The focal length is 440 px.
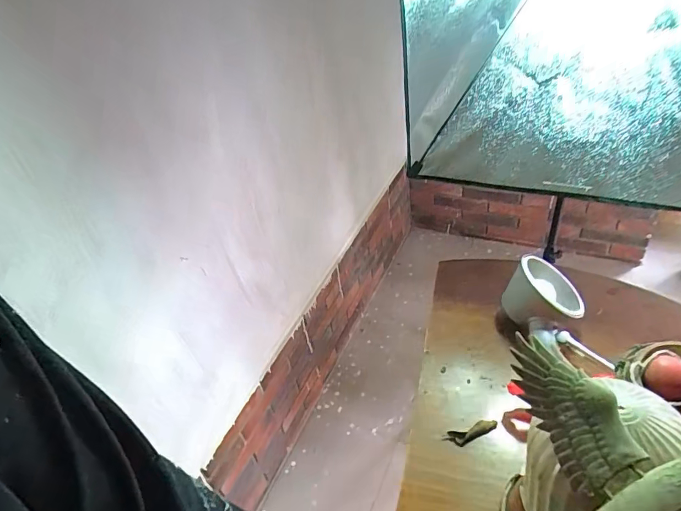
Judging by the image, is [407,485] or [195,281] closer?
[407,485]

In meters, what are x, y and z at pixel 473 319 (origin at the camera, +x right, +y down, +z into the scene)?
(0.245, 0.118, 0.805)

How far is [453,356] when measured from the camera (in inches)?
30.20

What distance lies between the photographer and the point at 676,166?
621 millimetres

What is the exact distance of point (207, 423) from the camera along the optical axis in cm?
99.9

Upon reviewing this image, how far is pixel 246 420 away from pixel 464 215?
1.262 metres

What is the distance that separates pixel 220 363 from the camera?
1.021 meters

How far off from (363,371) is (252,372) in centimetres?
56.8

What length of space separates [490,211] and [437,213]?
0.744 feet

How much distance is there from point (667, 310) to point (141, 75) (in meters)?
0.960

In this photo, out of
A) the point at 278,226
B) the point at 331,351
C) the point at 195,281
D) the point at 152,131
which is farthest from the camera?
the point at 331,351

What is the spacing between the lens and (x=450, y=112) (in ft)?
2.323

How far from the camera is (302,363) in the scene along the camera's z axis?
4.475 ft

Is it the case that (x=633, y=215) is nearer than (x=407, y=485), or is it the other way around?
(x=407, y=485)

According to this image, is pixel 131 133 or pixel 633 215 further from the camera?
pixel 633 215

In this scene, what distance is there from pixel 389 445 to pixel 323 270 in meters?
0.572

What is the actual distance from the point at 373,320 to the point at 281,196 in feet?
2.770

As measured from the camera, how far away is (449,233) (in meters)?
2.006

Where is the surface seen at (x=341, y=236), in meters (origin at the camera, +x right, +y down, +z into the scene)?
(0.003, -0.063, 1.444)

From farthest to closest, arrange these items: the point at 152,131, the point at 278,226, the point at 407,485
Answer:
the point at 278,226, the point at 152,131, the point at 407,485

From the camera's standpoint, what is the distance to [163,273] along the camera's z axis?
2.746ft

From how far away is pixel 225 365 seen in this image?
1.035 metres

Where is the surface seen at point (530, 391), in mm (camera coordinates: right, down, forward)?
(173, 124, 398)
